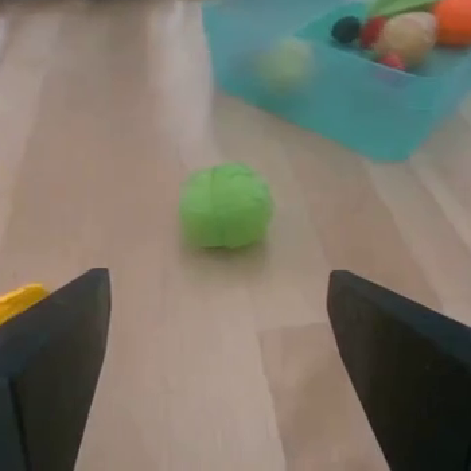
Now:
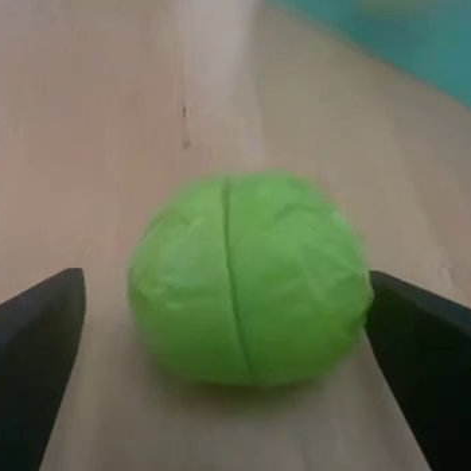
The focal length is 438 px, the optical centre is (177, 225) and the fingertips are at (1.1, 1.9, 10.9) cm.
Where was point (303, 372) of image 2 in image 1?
[244, 239]
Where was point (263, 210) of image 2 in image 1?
[225, 175]
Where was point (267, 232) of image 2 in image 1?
[227, 181]
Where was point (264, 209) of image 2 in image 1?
[226, 174]
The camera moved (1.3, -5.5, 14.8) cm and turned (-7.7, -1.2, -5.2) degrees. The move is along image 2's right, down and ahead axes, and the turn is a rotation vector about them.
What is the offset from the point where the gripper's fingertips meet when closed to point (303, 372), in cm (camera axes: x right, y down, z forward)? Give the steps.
Match in image 1: (244, 239)
Lens distortion: small
With the camera's turn undone = (244, 239) rotated by (7.7, 1.2, 5.2) degrees = (255, 187)
Parallax in y = 187 - 372 = -185 px
Pixels from centre = 187 - 225 = -38 px
Depth = (focal length × move down - pixels from centre × move ahead) / parallax = (438 × (-5.5) - (-38) × 14.8) / (-185) = (-2409 - (-562.4)) / (-185) = -1846.6 / (-185) = 10.0 cm
Right of the camera = (x - centre x) × depth / focal length = (303 - 177) × 10.0 / 438 = 2.9 cm
Down from the camera = (y - centre y) × depth / focal length = (372 - 225) × 10.0 / 438 = 3.4 cm
Offset = (right, down, depth) - fingertips = (2.9, 3.4, 10.0) - (1.1, 1.9, 10.9) = (1.8, 1.5, -0.9) cm
Would the fingertips close on that exact spot? maybe
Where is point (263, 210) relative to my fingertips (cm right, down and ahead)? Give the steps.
Match in image 1: (225, 175)
Lens distortion: small
With the camera's turn undone = (225, 175) rotated by (7.7, 1.2, 5.2) degrees = (243, 119)
Parallax in y = 119 - 210 = -91 px
Pixels from centre = 119 - 225 = -106 px
Depth = (focal length × move down - pixels from centre × move ahead) / parallax = (438 × (-5.5) - (-106) × 14.8) / (-91) = (-2409 - (-1568.8)) / (-91) = -840.2 / (-91) = 9.2 cm
Right of the camera = (x - centre x) × depth / focal length = (263 - 177) × 9.2 / 438 = 1.8 cm
Down from the camera = (y - centre y) × depth / focal length = (210 - 225) × 9.2 / 438 = -0.3 cm
Offset = (right, down, depth) - fingertips = (1.8, -0.3, 9.2) - (1.1, 1.9, 10.9) = (0.7, -2.2, -1.7) cm
Would the fingertips close on that exact spot? no
